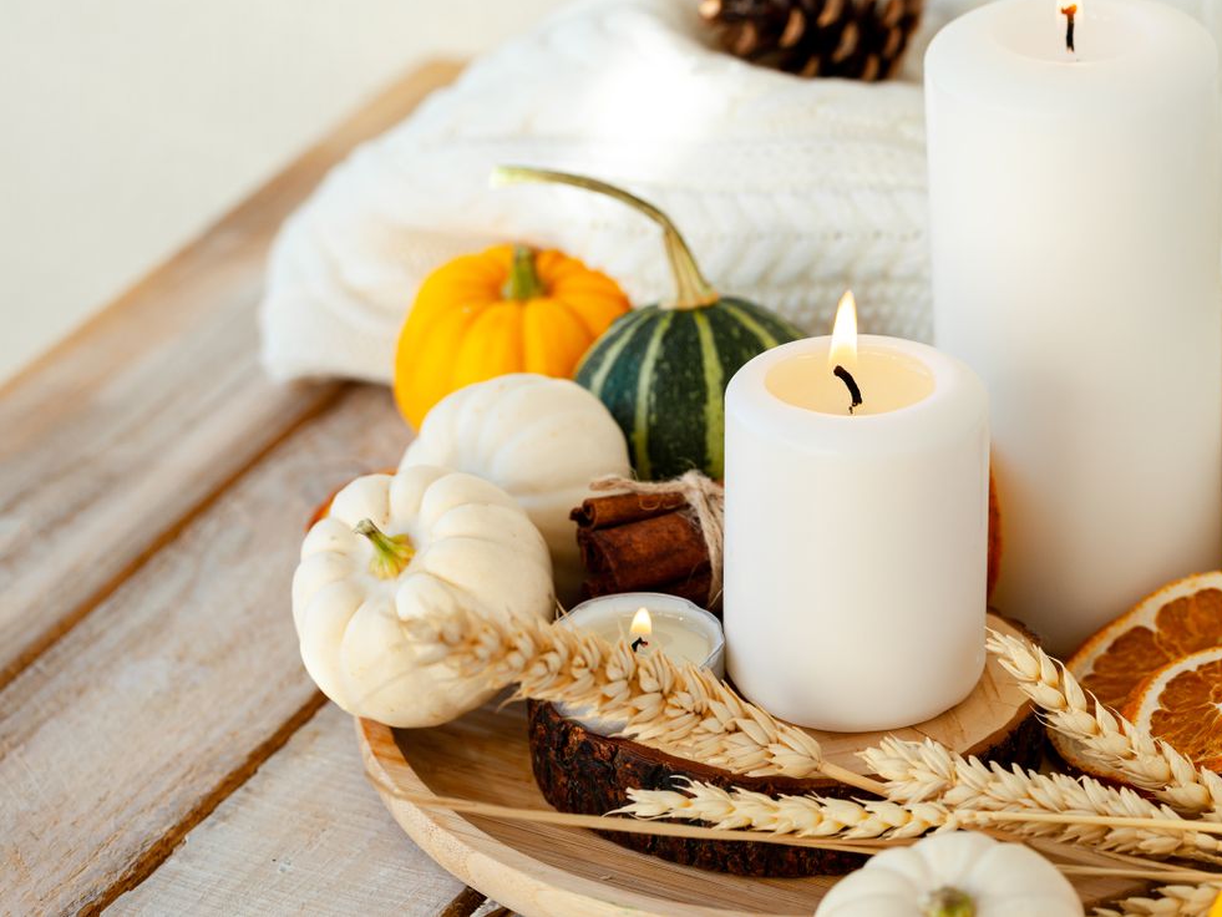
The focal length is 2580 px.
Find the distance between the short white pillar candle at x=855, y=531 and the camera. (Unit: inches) I'd estimate 23.4 inches.
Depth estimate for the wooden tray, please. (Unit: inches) Looks like 23.8 inches.
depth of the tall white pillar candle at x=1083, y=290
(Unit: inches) I'd estimate 25.4 inches.
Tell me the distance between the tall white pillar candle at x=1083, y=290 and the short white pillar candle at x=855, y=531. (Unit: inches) That's roughly 3.8 inches.
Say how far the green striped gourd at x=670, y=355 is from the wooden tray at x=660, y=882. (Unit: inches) I get 6.8 inches.
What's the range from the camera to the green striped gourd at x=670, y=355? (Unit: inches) 28.5 inches from the camera.
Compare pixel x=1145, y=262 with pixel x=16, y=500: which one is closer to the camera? Pixel x=1145, y=262 is the nearer one.
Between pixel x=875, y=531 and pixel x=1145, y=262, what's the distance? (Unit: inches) approx 4.2 inches
